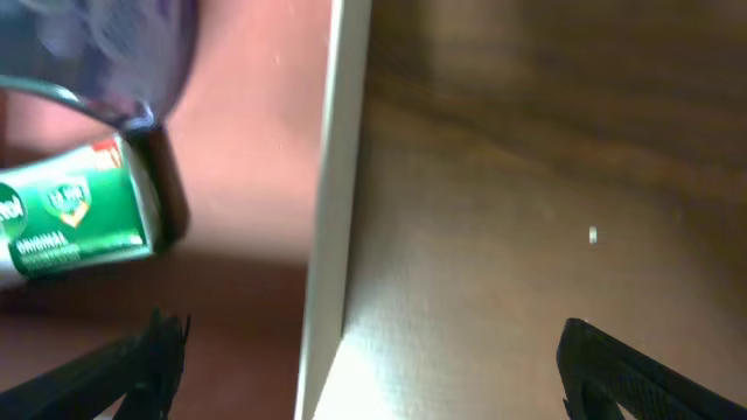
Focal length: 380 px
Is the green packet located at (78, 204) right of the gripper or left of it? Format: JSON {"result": "left"}
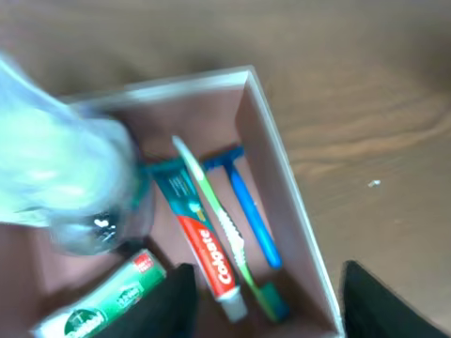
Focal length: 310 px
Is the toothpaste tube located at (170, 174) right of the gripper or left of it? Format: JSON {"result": "left"}
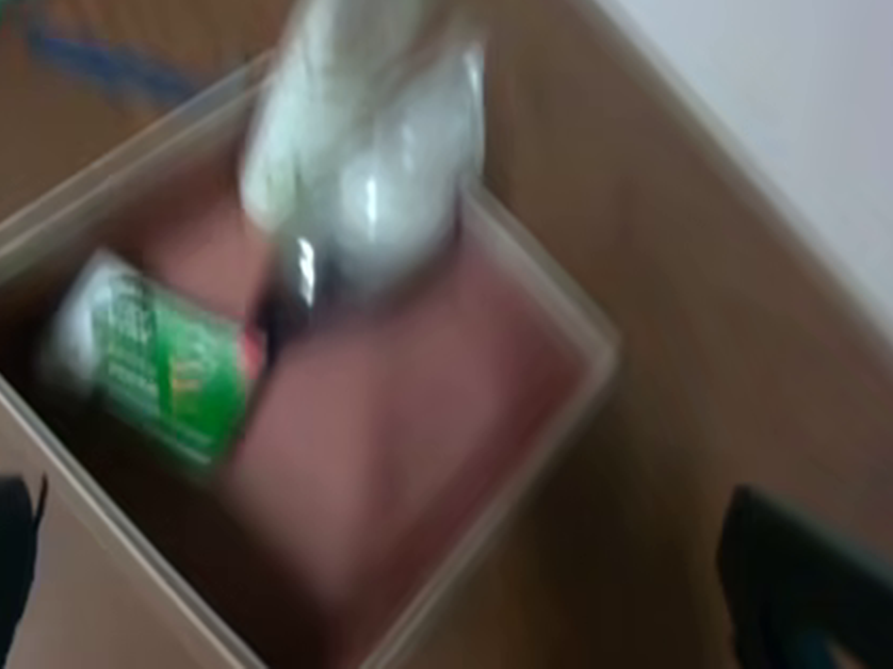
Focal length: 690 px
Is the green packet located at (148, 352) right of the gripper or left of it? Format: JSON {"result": "left"}
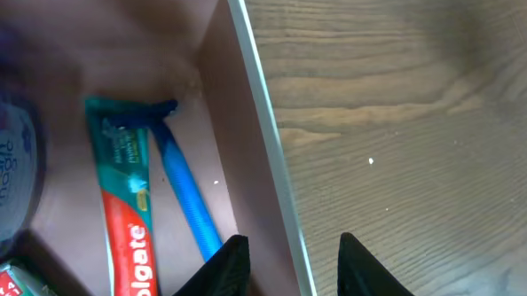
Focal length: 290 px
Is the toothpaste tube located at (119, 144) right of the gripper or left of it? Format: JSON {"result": "left"}
